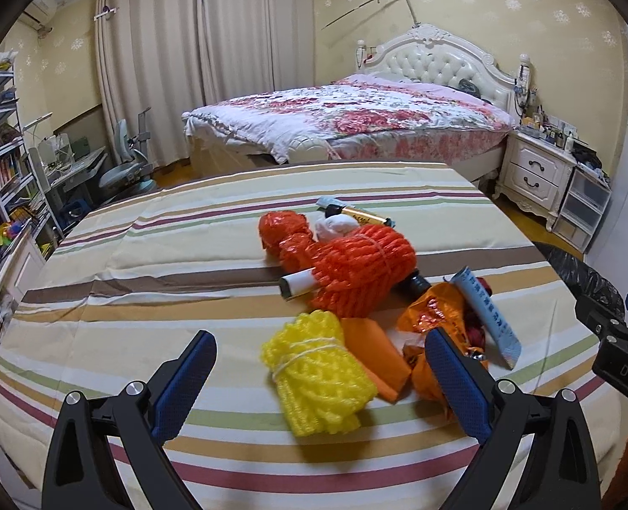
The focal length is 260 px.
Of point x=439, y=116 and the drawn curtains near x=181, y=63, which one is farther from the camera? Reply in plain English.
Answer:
The drawn curtains near x=181, y=63 is further.
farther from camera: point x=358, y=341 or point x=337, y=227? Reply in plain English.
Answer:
Farther: point x=337, y=227
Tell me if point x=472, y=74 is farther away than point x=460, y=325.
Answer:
Yes
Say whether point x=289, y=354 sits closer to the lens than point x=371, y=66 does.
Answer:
Yes
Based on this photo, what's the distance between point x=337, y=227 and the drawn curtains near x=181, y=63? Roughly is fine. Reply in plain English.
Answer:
Close to 281 cm.
